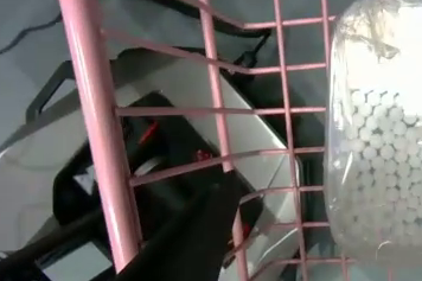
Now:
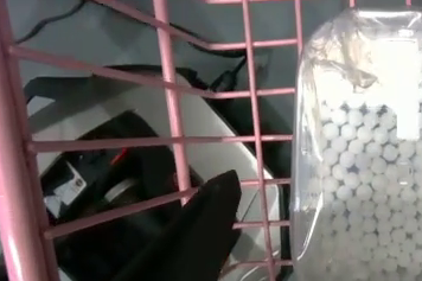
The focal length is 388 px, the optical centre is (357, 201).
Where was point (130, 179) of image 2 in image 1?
[158, 157]
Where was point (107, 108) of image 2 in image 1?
[137, 88]
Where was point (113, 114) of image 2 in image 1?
[141, 94]
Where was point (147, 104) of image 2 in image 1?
[171, 86]
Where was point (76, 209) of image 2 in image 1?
hidden
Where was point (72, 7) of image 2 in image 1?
out of view
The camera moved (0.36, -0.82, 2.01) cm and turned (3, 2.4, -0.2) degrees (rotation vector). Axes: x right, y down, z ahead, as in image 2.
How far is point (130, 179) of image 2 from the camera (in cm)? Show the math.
In image 1: (158, 157)
Lens distortion: small
Without the rotation = (158, 157) rotated by (-3, -2.4, 0.2) degrees = (138, 176)
Shift in x = 138 - 130 = 8 px, too small to triangulate
Depth by eye ≈ 67.4 cm
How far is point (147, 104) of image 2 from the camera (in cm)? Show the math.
In image 1: (171, 86)
Lens distortion: small
Without the rotation = (171, 86) rotated by (-3, -2.4, 0.2) degrees = (154, 105)
Shift in x = 154 - 147 = 7 px, too small to triangulate
Depth by eye ≈ 62.3 cm
